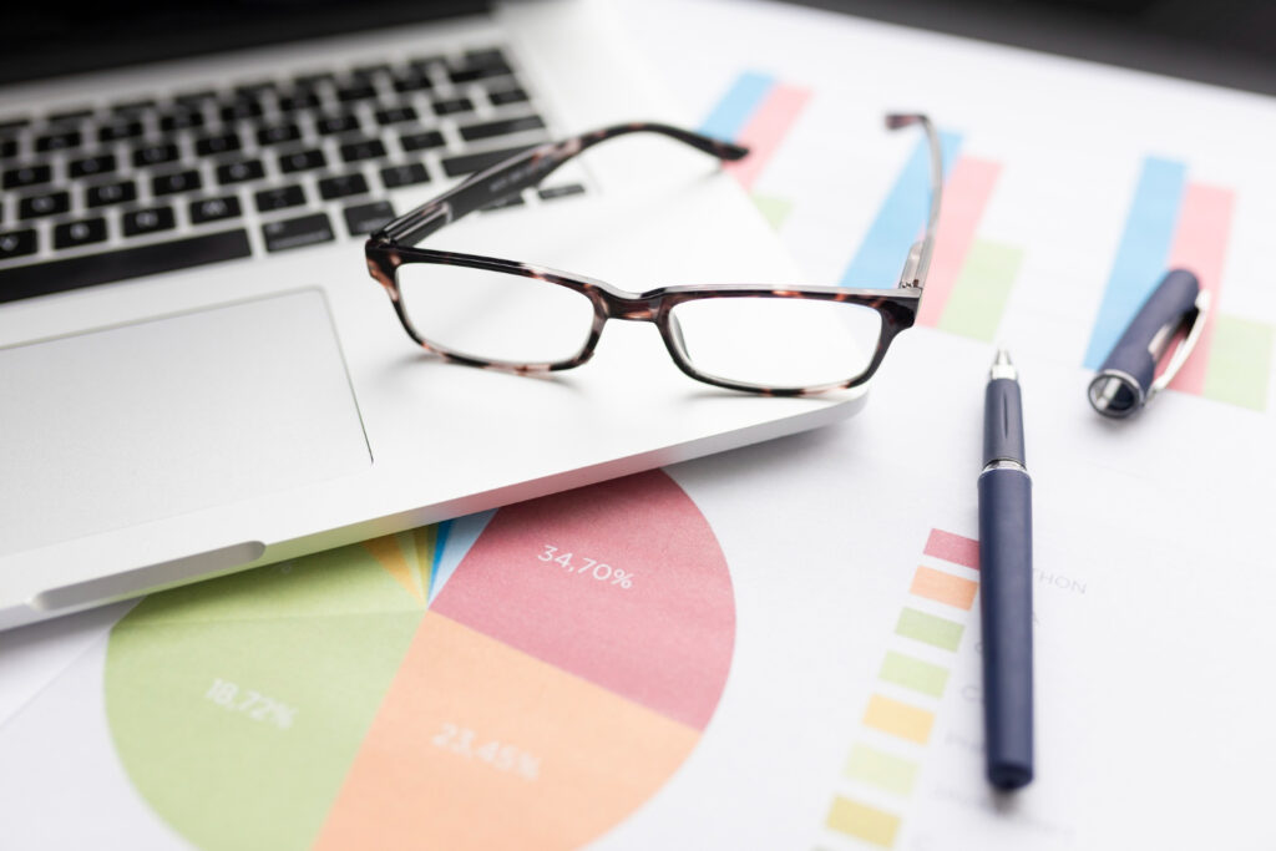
Edge to edge, the pen cap at x=1144, y=347 spans 12 millimetres.
For the blue pen at x=1006, y=580, the width is 11 millimetres.
Of the blue pen at x=1006, y=580 and the pen cap at x=1144, y=347, the one in front from the camera's view is the blue pen.
